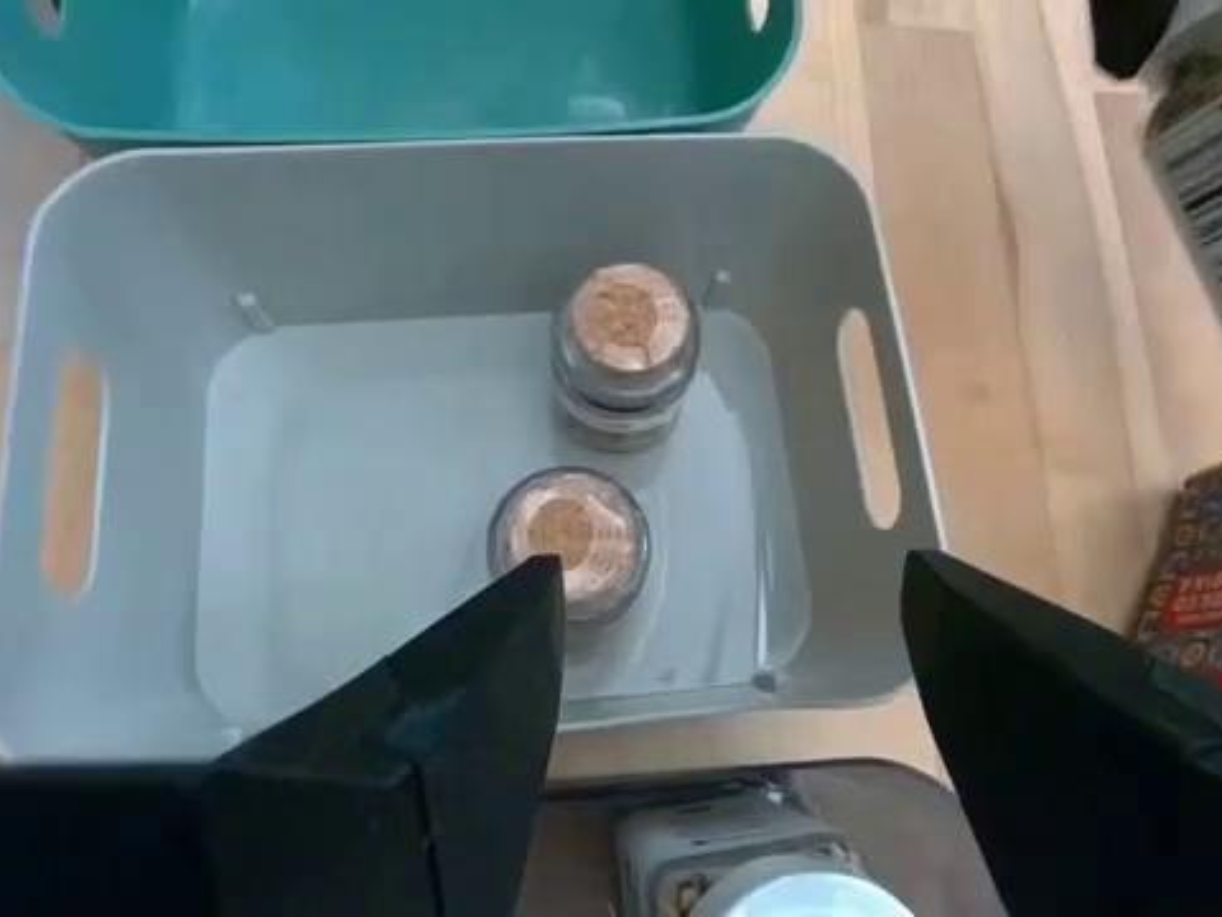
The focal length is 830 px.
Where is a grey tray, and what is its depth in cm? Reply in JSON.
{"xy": [138, 281], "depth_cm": 20.7}
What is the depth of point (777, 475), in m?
0.27
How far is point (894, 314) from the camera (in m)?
0.20
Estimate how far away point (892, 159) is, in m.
0.31
